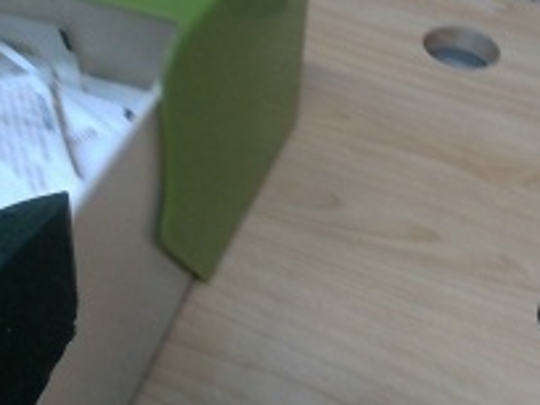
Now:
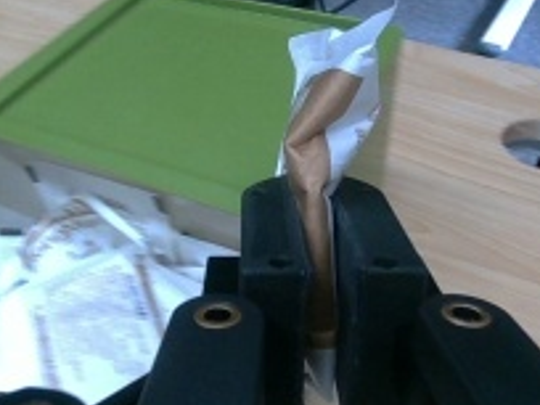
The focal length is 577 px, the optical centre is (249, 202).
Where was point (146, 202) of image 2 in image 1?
[54, 39]
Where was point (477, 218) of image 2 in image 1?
[396, 108]
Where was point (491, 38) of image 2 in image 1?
out of view
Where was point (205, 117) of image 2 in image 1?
out of view
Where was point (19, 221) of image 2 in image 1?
out of view
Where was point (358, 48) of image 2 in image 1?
out of view
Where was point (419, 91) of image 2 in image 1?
out of view
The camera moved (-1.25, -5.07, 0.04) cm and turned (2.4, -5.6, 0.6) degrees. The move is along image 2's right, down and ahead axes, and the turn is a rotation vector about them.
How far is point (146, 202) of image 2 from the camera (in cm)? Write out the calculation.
Match in image 1: (54, 39)
Lens distortion: small
Without the rotation = (54, 39) rotated by (-2.4, 5.6, -0.6) degrees = (115, 71)
Shift in y = 71 - 202 = -131 px
Pixels from centre = 71 - 202 = -131 px
Depth = (focal length · move down - pixels from centre · move ahead) / shift = (577 · (-5.07) - (-131) · 0.04) / (-131) = (-2925.39 - (-5.24)) / (-131) = -2920.15 / (-131) = 22.3 cm
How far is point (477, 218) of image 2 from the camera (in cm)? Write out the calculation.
Match in image 1: (396, 108)
Lens distortion: small
Without the rotation = (396, 108) rotated by (-2.4, 5.6, -0.6) degrees = (456, 128)
Shift in y = 128 - 218 = -90 px
Pixels from centre = 128 - 202 = -74 px
Depth = (focal length · move down - pixels from centre · move ahead) / shift = (577 · (-5.07) - (-74) · 0.04) / (-90) = (-2925.39 - (-2.96)) / (-90) = -2922.43 / (-90) = 32.5 cm
